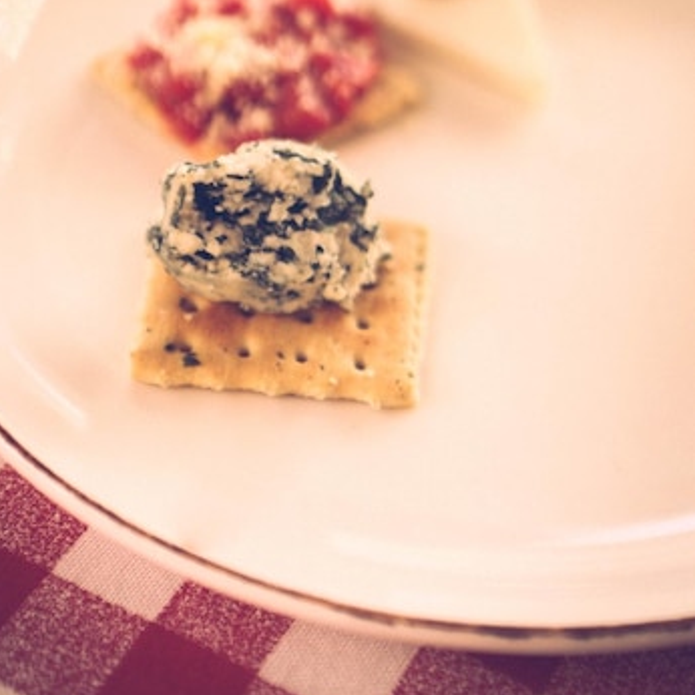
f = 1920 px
What's the depth of the herb-flecked cheese spread at (x=268, y=227) in this frame?
1: 61.8 centimeters 2: 34.5 centimeters 3: 111.0 centimeters
2

Judging by the image, how wide do you think the herb-flecked cheese spread at (x=268, y=227) is?
1: 7.3 centimeters 2: 4.0 centimeters
2

Depth reading at the white cheese wedge at (x=475, y=7)?
1: 151.8 centimeters 2: 79.8 centimeters 3: 42.0 centimeters
3

How far does the herb-flecked cheese spread at (x=268, y=227) sit from the gourmet cheese appetizer at (x=256, y=65)?
1: 20.1 centimeters 2: 5.8 centimeters 3: 10.8 centimeters 4: 3.1 centimeters
2

